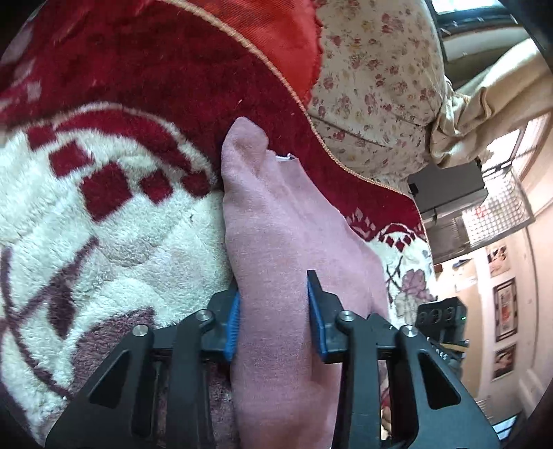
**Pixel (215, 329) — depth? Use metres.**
0.073 metres.

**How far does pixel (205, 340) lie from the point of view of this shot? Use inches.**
Around 2.6 inches.

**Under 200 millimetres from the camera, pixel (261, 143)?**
yes

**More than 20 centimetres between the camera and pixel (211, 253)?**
no

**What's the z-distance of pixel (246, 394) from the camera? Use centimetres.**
Maybe 7.6 centimetres.

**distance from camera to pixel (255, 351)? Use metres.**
Roughly 0.084 metres.

